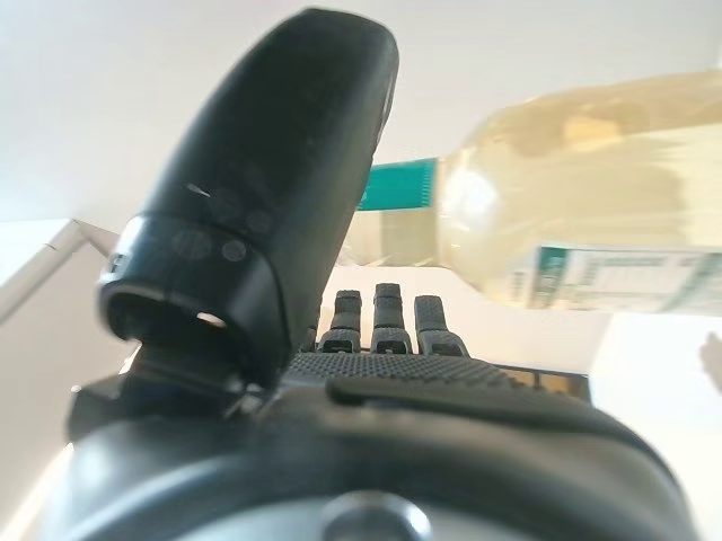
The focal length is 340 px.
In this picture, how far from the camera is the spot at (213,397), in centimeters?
5.1 cm
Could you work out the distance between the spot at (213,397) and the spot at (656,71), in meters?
0.299 m
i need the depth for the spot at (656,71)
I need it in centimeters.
20.5 cm
